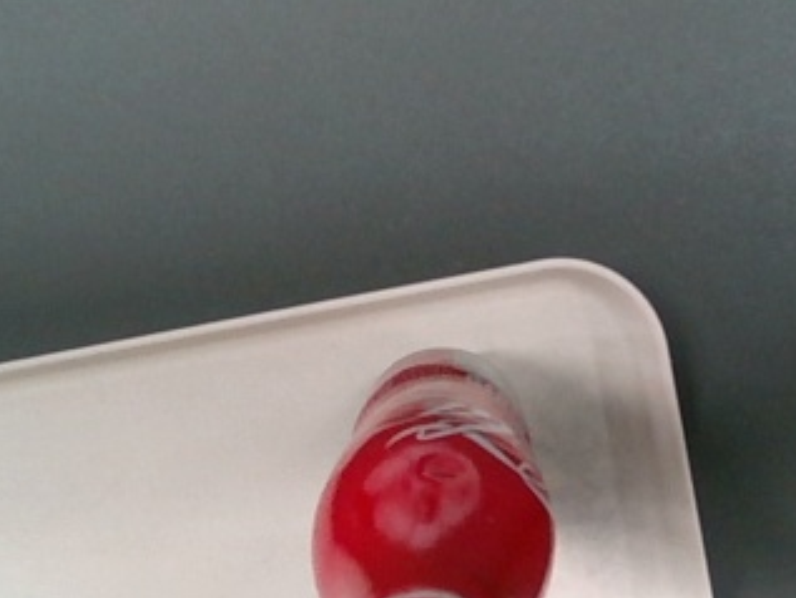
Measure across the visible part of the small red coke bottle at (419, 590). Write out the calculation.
Real size ~ 4.2 cm
Opposite edges: (320, 590), (541, 590)
Size in pixels = 541 - 320 = 221 px
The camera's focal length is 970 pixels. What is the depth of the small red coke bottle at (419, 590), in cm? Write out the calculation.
Distance = focal length * real size / size in pixels = 970 * 4.2 / 221 = 18.4 cm
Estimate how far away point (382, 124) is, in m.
0.33
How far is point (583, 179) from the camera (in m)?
0.32
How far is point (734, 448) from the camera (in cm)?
31.5
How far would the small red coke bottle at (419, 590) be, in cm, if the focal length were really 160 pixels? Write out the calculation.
Distance = focal length * real size / size in pixels = 160 * 4.2 / 221 = 3.0 cm
